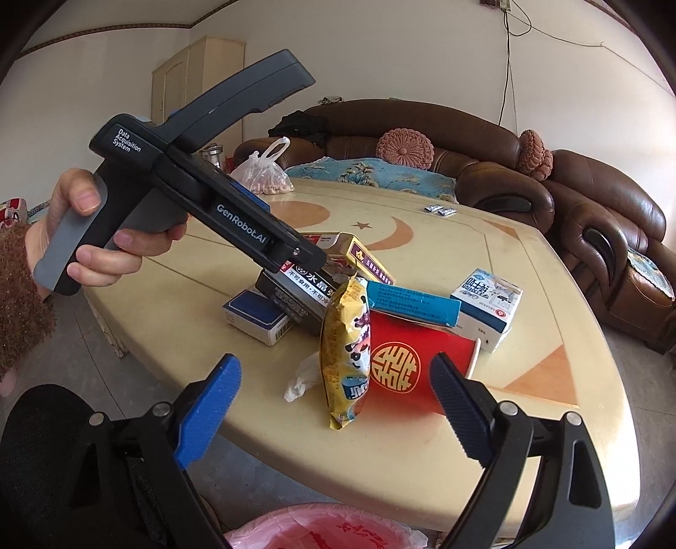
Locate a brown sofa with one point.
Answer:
[592,219]

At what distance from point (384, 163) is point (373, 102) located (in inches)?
25.12

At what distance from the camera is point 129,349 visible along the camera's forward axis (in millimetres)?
218

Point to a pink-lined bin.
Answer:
(320, 528)

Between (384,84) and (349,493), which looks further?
(384,84)

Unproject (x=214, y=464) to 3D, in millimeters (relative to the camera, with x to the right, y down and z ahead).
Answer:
(-295, 438, 475)

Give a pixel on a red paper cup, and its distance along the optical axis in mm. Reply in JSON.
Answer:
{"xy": [405, 362], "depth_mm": 144}

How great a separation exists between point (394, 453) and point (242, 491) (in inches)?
20.57

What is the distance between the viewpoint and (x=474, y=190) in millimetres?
977

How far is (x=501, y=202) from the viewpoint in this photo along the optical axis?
93.0 cm

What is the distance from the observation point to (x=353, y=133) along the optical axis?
5.403 feet

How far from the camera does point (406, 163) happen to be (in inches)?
55.01

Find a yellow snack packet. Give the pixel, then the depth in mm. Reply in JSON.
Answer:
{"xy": [344, 338], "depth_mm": 131}

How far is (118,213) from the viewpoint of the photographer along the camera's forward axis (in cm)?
10.2

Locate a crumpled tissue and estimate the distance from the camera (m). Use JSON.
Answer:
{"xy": [303, 376], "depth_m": 0.173}

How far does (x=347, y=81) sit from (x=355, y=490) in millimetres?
2366

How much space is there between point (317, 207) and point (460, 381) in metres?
0.536

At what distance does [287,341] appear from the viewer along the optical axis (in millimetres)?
231

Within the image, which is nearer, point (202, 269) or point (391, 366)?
point (391, 366)

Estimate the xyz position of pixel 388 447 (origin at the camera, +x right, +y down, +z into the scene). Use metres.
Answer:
(0.036, 0.109, 0.149)

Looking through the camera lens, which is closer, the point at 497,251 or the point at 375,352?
the point at 375,352

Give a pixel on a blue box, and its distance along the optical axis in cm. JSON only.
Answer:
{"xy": [409, 301], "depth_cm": 15.5}

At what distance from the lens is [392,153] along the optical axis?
4.650 ft
